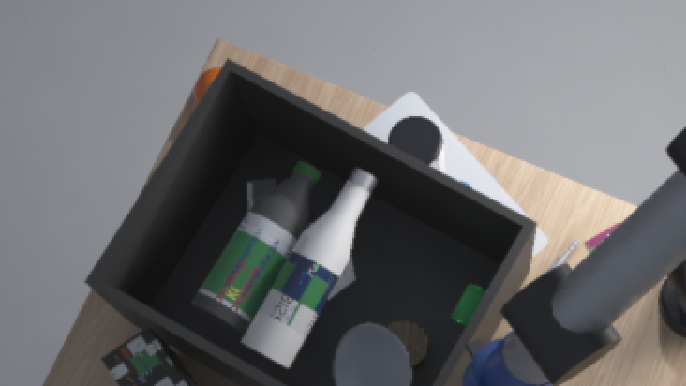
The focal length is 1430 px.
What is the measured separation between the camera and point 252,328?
1570mm

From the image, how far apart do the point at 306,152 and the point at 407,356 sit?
0.300 meters

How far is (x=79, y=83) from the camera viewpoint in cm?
284.9

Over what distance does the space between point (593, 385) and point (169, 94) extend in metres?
1.346

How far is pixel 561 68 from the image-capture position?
109.05 inches

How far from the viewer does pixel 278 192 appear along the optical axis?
1625 millimetres

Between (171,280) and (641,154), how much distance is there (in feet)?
3.963

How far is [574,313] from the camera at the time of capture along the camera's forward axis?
1162 mm

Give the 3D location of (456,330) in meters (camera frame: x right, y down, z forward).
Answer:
(0.139, 0.169, 1.751)

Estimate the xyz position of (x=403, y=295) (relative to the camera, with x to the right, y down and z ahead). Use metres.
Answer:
(0.075, 0.126, 1.770)

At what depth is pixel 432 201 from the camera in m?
1.677

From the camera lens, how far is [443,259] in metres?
1.779

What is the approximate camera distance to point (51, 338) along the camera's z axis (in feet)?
8.866

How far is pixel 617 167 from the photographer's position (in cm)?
270.1

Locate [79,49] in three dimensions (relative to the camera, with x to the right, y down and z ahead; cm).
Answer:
(-51.8, -28.2, 287.0)
